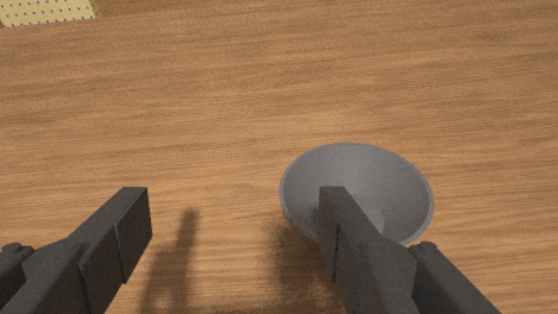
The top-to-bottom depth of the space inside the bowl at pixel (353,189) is 2.7 cm.
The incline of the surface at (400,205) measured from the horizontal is 53°.
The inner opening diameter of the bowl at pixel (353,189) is 8.1 cm.
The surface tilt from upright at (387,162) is 34°.
